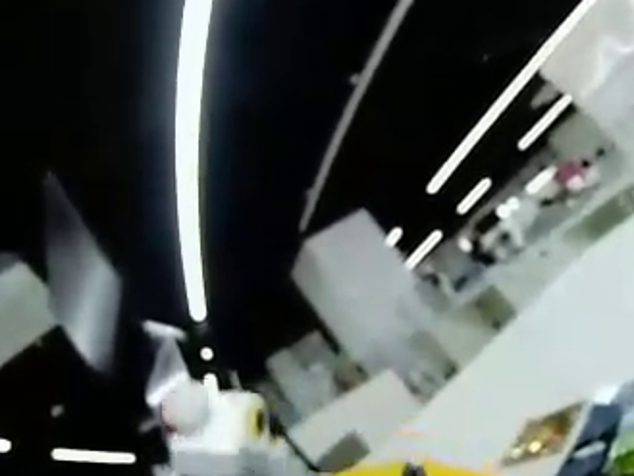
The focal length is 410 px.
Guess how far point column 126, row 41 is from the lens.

~191 cm

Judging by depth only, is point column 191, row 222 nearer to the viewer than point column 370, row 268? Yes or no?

yes

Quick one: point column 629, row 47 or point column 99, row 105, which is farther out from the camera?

point column 99, row 105

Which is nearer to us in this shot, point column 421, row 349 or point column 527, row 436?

point column 527, row 436

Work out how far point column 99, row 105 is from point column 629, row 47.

~262 cm

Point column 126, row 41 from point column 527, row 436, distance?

~242 cm

